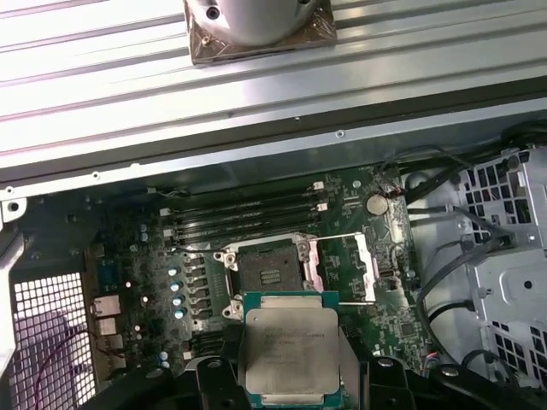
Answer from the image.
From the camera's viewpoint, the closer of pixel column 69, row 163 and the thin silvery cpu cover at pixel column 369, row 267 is pixel column 69, row 163.
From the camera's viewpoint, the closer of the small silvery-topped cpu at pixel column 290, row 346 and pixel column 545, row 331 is the small silvery-topped cpu at pixel column 290, row 346.
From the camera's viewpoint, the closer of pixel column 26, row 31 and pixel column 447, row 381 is pixel column 447, row 381.
